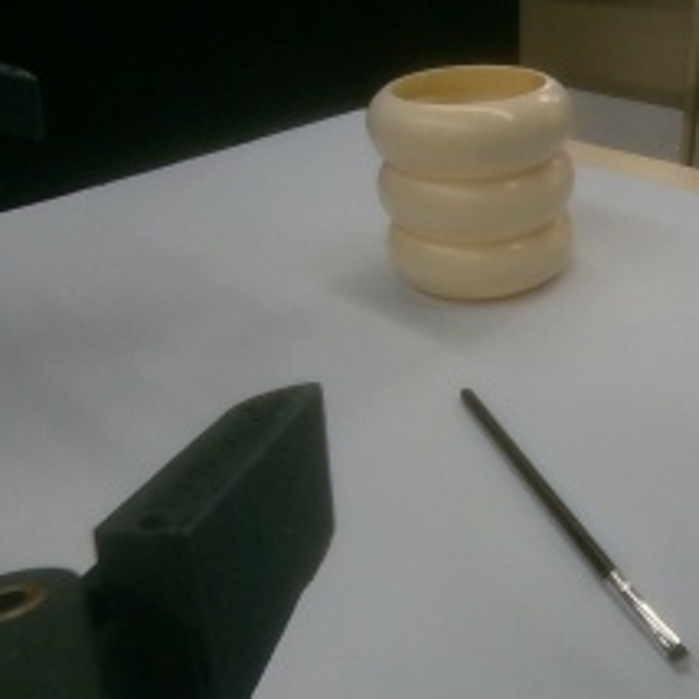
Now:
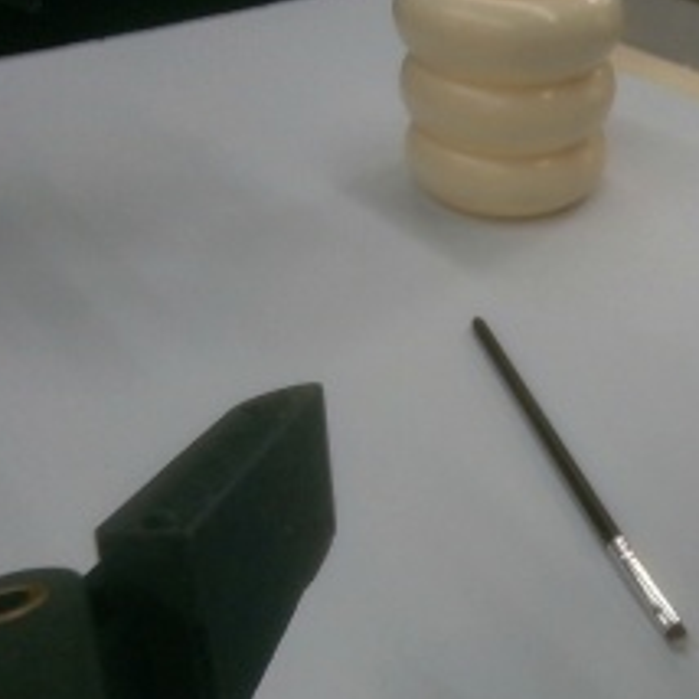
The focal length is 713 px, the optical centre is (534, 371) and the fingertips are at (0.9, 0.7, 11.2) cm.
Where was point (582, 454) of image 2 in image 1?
[573, 500]
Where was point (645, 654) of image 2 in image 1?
[647, 677]
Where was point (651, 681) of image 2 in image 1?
out of view
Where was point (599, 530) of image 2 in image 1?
[595, 566]
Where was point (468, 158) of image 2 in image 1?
[444, 248]
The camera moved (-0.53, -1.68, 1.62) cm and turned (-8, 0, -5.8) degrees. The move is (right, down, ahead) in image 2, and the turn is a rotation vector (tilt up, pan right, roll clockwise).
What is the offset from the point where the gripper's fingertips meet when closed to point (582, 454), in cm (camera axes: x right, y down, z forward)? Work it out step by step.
In image 1: (573, 500)
Lens distortion: small
Corrected for the turn = (573, 500) rotated by (8, 0, 5.8) degrees = (564, 402)
Disparity in y = 402 - 454 = -52 px
Pixels from centre = 402 - 371 = 31 px
Depth = (focal length * move down - pixels from centre * move ahead) / disparity = (713 * (-1.68) - 31 * 1.62) / (-52) = (-1197.84 - 50.22) / (-52) = -1248.06 / (-52) = 24.0 cm
Right of the camera = (x - centre x) * depth / focal length = (582 - 534) * 24.0 / 713 = 1.6 cm
Down from the camera = (y - centre y) * depth / focal length = (454 - 371) * 24.0 / 713 = 2.8 cm
From the fingertips = (right, down, depth) - fingertips = (1.6, 2.8, 24.0) - (0.9, 0.7, 11.2) = (0.7, 2.1, 12.8) cm
If I closed now, would that point be between the fingertips? no
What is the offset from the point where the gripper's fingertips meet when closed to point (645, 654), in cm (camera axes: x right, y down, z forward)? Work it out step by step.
In image 1: (647, 677)
Lens distortion: small
Corrected for the turn = (647, 677) rotated by (8, 0, 5.8) degrees = (616, 574)
Disparity in y = 574 - 654 = -80 px
Pixels from centre = 574 - 371 = 203 px
Depth = (focal length * move down - pixels from centre * move ahead) / disparity = (713 * (-1.68) - 203 * 1.62) / (-80) = (-1197.84 - 328.86) / (-80) = -1526.7 / (-80) = 19.1 cm
Right of the camera = (x - centre x) * depth / focal length = (645 - 534) * 19.1 / 713 = 3.0 cm
Down from the camera = (y - centre y) * depth / focal length = (654 - 371) * 19.1 / 713 = 7.6 cm
From the fingertips = (right, down, depth) - fingertips = (3.0, 7.6, 19.1) - (0.9, 0.7, 11.2) = (2.1, 6.9, 7.9) cm
If I closed now, would that point be between the fingertips? no
